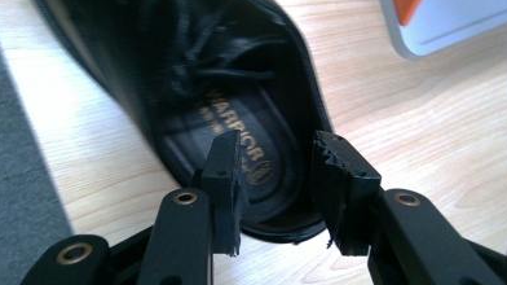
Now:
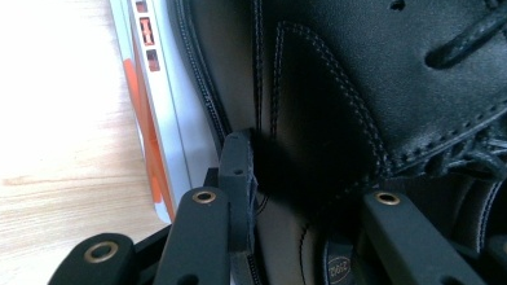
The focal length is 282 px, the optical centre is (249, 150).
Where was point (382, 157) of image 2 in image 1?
moved
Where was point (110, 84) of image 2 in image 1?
out of view
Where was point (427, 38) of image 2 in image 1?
out of view
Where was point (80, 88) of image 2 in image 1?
out of view
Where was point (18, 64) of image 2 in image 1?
out of view
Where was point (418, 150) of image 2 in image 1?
moved
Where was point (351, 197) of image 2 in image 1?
moved
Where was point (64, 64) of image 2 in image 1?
out of view
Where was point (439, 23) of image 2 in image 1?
out of view
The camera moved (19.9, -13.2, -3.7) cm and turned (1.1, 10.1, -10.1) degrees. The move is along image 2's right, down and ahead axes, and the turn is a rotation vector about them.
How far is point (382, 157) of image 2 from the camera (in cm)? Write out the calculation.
Match in image 1: it moved, so can't triangulate
Estimated depth ≈ 7.1 cm
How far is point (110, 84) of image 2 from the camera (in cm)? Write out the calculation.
Match in image 1: out of view, so can't triangulate
Estimated depth ≈ 27.4 cm
